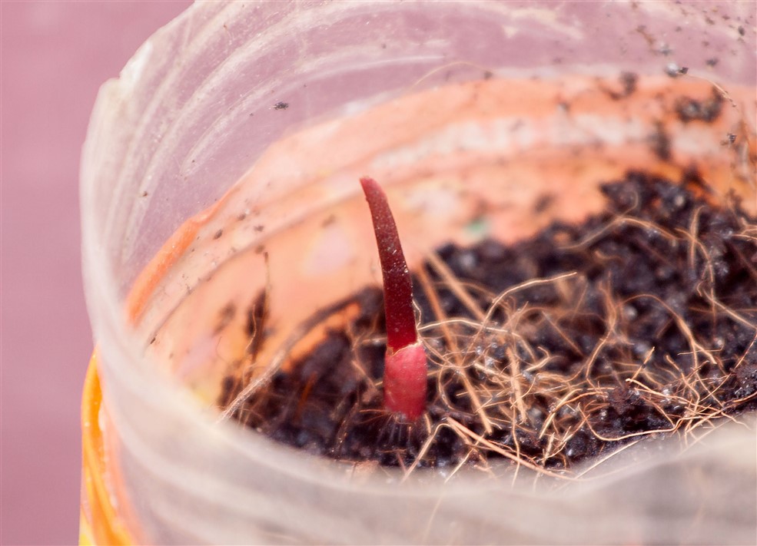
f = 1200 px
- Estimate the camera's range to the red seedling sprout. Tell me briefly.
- 5.1 in.
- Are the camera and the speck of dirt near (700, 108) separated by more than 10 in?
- No
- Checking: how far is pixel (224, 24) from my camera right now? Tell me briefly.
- About 5.2 in from the camera.
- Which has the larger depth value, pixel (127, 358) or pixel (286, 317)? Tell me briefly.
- Pixel (286, 317) is further away.
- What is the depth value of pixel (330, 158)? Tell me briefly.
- The depth is 6.3 in.
